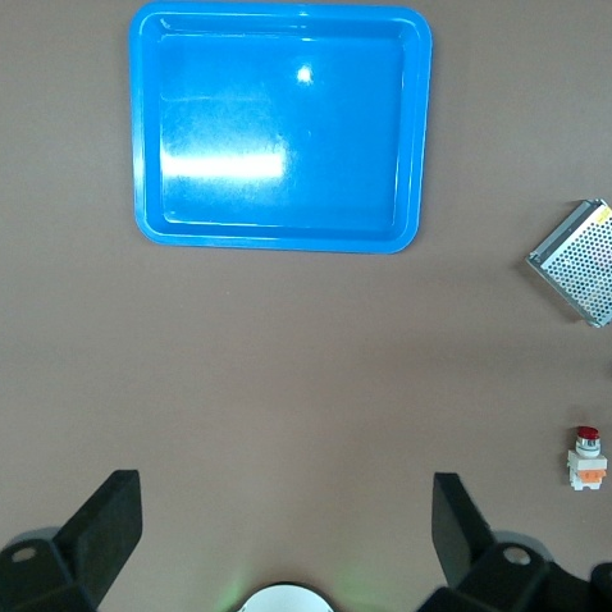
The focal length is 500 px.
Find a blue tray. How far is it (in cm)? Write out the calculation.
Location: (281, 114)
Edge pixels: (132, 122), (424, 131)
Apparent size = sqrt((424 - 132)^2 + (131 - 122)^2) = 292 px
True size: about 33.3 cm
Distance from the camera = focal length * true size / apparent size = 500 * 33.3 / 292 = 57.0 cm
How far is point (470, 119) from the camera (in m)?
0.577
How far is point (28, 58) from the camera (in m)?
0.575
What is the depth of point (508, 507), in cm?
68.5
